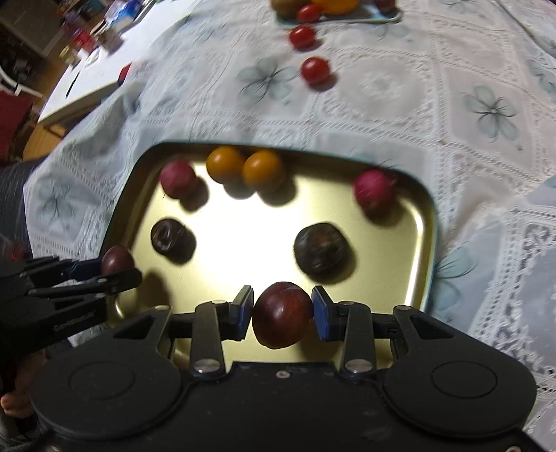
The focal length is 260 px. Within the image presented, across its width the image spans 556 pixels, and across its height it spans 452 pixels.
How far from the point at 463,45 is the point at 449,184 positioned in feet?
0.735

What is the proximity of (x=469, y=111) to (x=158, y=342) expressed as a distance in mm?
311

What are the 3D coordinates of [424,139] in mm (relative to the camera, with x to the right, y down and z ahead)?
(134, -85, 212)

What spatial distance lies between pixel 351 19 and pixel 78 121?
109.2cm

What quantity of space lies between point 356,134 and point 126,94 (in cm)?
41.2

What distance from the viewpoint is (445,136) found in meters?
0.204

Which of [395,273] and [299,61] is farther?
[299,61]

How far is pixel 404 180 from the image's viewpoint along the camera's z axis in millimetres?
192

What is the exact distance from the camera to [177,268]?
0.814 ft

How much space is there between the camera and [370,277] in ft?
0.669

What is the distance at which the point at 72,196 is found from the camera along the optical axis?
10.34 inches

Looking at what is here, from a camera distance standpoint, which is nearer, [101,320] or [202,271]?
[101,320]

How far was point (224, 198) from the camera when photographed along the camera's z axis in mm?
255

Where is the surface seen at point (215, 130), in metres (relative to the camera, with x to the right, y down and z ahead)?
(-0.076, -0.109, 0.266)

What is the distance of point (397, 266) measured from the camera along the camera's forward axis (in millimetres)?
200

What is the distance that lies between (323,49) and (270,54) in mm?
69

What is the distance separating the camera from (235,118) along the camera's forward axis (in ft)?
0.869

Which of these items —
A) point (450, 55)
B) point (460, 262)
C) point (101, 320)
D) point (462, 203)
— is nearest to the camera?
point (101, 320)

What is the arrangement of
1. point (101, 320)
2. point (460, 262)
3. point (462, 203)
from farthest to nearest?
point (462, 203), point (460, 262), point (101, 320)

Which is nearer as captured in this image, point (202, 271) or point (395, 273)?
point (395, 273)

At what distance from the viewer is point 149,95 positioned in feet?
1.039

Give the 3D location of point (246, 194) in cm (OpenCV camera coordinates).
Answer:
(-3.7, -3.3, 24.9)
